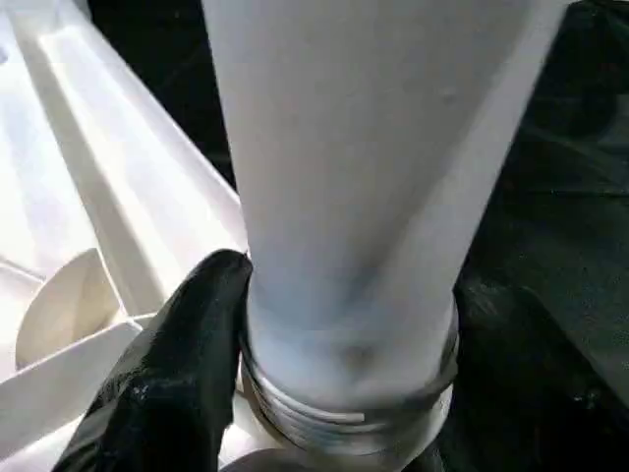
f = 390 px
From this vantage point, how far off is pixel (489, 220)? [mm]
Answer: 169 millimeters
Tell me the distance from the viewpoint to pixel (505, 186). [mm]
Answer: 185 millimeters
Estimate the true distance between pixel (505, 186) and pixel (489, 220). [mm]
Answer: 28 millimeters
